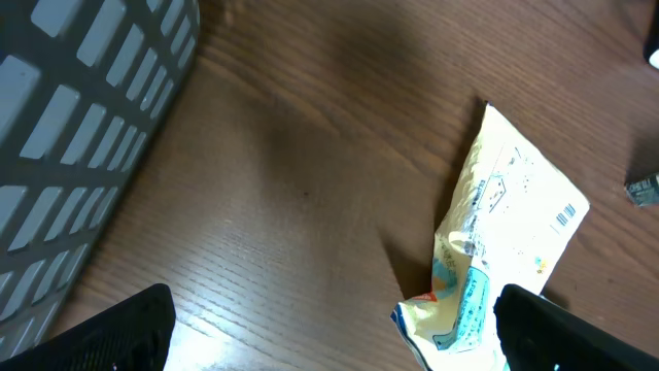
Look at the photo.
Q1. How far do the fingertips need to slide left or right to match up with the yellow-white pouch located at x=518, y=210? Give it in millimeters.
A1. right 139 millimeters

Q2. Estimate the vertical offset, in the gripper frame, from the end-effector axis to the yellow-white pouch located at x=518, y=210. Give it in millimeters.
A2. down 54 millimeters

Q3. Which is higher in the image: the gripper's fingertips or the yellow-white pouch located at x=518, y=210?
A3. the yellow-white pouch located at x=518, y=210

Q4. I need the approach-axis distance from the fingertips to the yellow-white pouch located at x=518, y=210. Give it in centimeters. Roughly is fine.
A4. around 14 centimeters

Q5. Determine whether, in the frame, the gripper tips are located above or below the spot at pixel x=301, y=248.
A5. below

